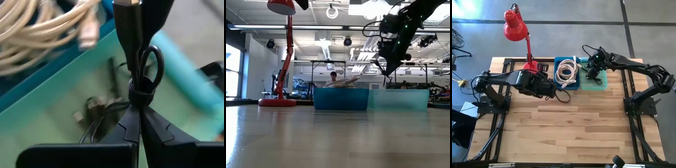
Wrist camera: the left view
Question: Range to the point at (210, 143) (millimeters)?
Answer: 34 mm

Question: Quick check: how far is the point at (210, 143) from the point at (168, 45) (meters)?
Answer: 0.196 m

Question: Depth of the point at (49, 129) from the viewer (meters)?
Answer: 0.227 m

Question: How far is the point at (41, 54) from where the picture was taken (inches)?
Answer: 8.1 in

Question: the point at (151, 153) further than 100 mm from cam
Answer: Nope

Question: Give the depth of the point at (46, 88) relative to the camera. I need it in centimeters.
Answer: 23.7 cm

